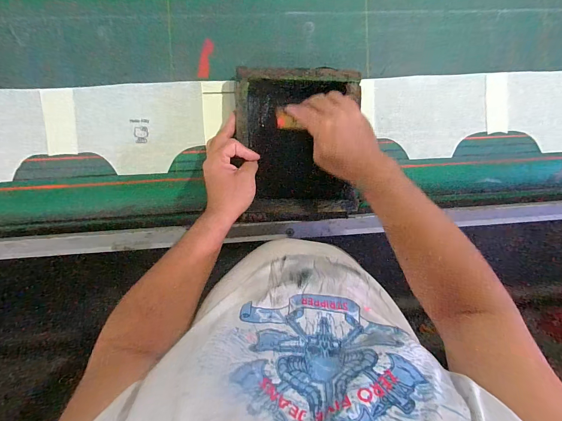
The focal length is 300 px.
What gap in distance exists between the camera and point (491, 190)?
0.61m

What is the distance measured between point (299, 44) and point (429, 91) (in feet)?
0.85

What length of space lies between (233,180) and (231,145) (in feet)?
0.18

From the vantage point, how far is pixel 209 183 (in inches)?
18.03

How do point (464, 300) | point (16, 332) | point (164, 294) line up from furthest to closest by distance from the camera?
point (16, 332)
point (164, 294)
point (464, 300)

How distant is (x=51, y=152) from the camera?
1.678 ft

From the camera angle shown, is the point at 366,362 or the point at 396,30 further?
the point at 396,30

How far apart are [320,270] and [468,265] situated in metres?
0.19

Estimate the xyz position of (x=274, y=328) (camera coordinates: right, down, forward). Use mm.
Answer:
(-7, 127, 323)

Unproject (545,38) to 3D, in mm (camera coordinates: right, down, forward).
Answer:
(509, -330, 575)

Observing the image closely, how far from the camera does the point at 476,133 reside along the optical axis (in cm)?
57.3

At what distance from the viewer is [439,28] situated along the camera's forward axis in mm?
549

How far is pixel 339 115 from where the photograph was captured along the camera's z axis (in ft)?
1.39

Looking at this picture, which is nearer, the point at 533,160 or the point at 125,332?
the point at 125,332

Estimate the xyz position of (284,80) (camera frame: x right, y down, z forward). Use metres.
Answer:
(0.005, -0.216, 0.497)

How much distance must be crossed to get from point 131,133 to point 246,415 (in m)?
0.47

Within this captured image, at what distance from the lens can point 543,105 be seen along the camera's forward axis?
579mm

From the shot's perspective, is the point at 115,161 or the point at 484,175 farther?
the point at 484,175

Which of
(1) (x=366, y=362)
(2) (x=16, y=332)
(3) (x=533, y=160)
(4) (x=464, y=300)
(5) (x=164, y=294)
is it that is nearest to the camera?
(1) (x=366, y=362)

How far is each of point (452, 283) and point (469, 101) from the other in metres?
0.38

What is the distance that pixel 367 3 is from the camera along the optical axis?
0.55m

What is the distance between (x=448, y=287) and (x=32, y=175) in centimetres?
66.8

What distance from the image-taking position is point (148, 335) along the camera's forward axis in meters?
0.39
